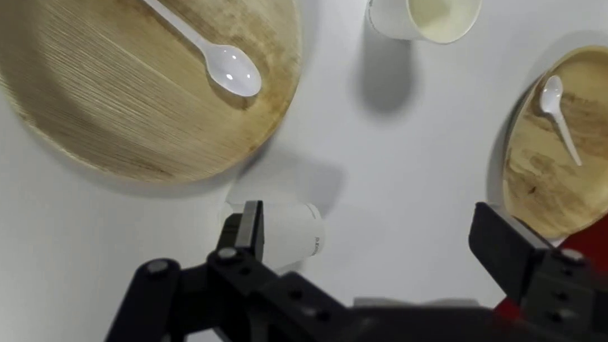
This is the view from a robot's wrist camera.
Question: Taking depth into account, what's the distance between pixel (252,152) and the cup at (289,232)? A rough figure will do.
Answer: 9 cm

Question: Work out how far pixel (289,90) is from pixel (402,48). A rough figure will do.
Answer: 15 cm

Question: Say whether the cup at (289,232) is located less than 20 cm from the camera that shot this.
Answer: no

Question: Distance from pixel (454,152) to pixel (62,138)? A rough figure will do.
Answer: 42 cm

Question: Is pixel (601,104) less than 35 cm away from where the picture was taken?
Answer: no

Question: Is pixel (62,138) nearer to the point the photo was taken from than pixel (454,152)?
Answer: yes

